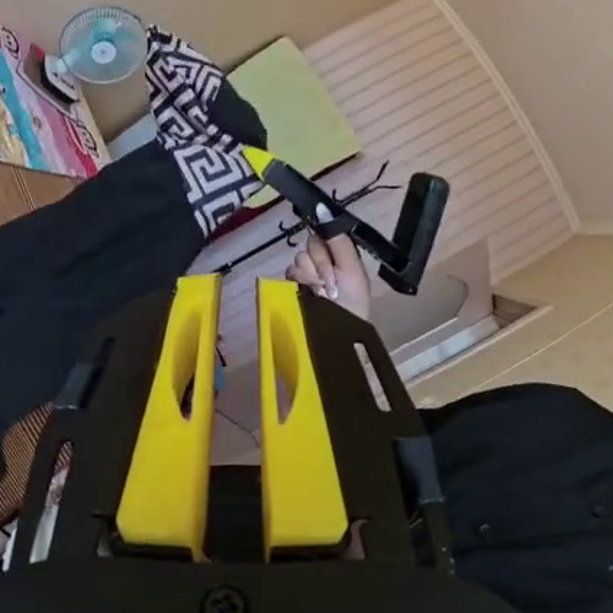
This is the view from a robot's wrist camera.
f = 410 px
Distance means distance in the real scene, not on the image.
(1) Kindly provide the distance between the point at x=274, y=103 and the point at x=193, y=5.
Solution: About 99.1 cm apart.
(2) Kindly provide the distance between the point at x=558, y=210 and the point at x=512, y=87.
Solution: About 106.2 cm apart.
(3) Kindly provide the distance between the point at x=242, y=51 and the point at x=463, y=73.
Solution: About 178.7 cm apart.
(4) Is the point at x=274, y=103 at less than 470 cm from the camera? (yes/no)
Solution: Yes
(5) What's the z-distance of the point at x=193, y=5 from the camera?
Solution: Around 183.0 cm.
